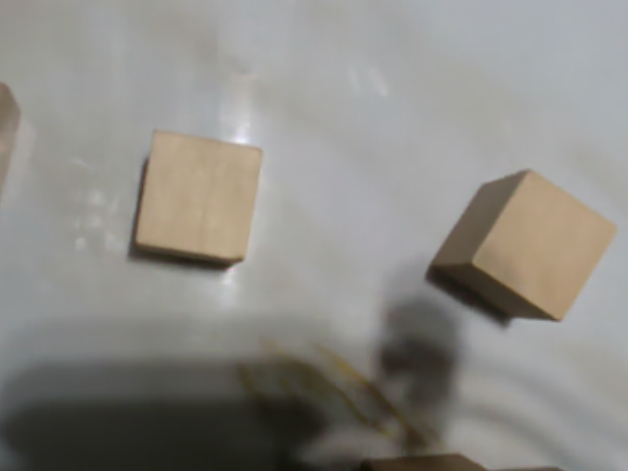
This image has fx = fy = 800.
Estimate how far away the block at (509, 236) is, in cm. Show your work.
Actual size ≈ 3.9 cm
Edges: (467, 209), (585, 285)
Apparent size = √((585 - 467)² + (285 - 209)²) = 140 px
Depth = focal length · actual size / apparent size = 800 · 3.9 / 140 = 22.3 cm
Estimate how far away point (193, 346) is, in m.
0.238
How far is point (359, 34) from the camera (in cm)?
23.9
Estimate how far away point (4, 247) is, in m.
0.233
